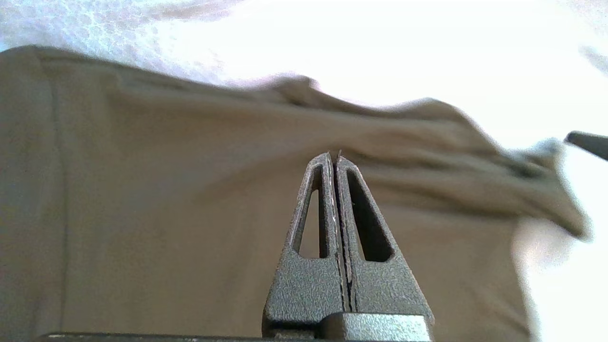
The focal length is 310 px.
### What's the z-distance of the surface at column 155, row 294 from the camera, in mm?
229 mm

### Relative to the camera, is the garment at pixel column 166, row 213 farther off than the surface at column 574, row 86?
no

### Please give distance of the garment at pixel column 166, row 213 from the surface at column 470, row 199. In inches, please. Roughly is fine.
13 in

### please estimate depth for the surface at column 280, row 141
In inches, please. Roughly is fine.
11 in

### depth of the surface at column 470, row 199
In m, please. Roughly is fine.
0.35 m

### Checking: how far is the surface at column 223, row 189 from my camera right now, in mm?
255 mm

